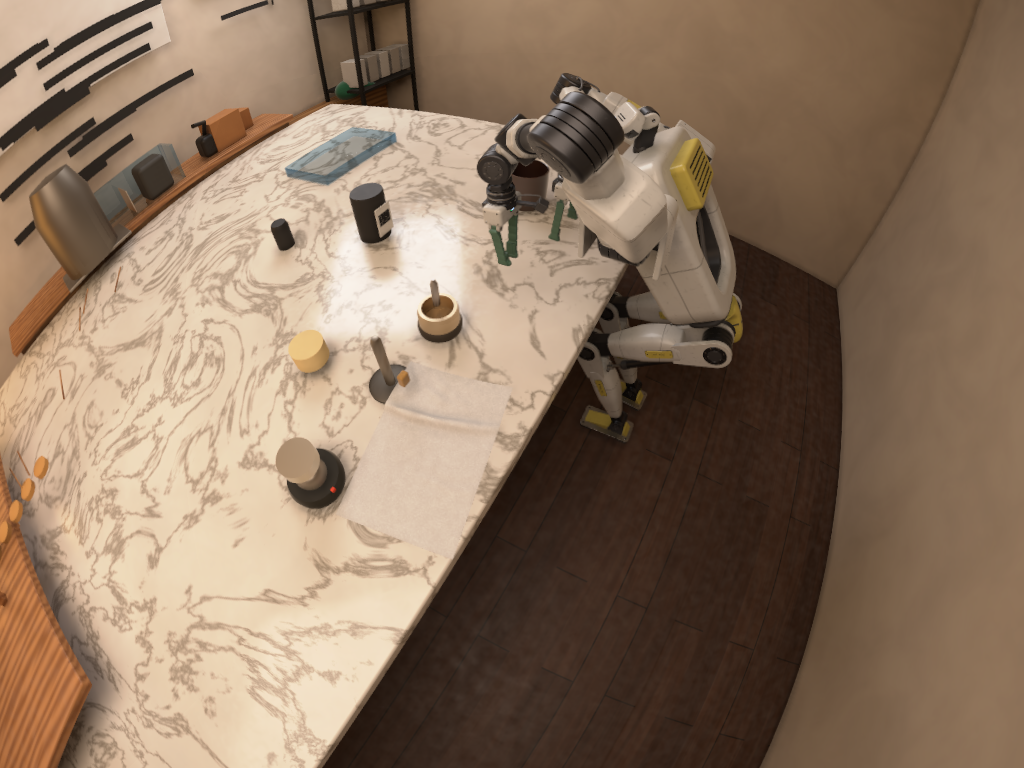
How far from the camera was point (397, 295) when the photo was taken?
3.933 ft

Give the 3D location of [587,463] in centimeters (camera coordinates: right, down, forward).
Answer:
(31.5, 33.2, 172.3)

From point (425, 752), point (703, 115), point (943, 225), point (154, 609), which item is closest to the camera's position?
point (154, 609)

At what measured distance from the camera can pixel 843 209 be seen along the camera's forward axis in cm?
203.7

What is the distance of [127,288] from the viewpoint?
126.5cm

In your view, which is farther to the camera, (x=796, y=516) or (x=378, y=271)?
(x=796, y=516)

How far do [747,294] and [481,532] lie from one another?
212.5 centimetres

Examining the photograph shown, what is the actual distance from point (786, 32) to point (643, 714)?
3.394 meters

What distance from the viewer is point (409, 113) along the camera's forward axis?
205.8 cm

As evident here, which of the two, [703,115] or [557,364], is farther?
[703,115]

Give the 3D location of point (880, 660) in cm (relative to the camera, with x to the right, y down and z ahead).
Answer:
(121.3, 91.0, 78.8)

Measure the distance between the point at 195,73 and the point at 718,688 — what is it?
13.885 ft

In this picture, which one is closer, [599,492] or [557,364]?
[557,364]

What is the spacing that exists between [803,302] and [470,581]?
2.646 meters

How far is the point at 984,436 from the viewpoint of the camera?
74.0 cm

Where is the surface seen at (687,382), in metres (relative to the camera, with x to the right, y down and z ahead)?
(0.866, -0.007, 1.962)

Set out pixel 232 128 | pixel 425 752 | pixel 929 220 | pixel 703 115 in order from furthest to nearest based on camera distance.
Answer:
pixel 703 115 > pixel 232 128 > pixel 929 220 > pixel 425 752

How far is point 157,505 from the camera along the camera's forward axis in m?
0.800

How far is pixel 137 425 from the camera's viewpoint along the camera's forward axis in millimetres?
921

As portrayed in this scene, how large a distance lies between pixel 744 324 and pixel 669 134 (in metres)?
1.620

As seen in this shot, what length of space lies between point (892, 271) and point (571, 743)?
2.814 m

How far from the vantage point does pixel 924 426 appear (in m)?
1.106

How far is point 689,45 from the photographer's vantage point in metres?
1.823
